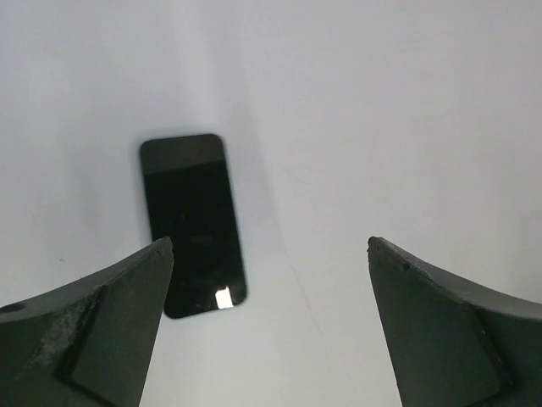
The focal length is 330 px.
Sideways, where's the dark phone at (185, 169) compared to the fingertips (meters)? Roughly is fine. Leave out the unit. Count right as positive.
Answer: -0.07
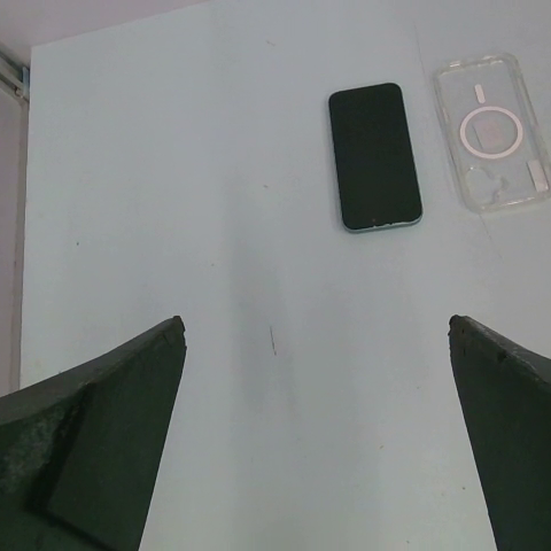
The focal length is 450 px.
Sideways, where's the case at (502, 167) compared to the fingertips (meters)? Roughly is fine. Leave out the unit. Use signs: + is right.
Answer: 0.16
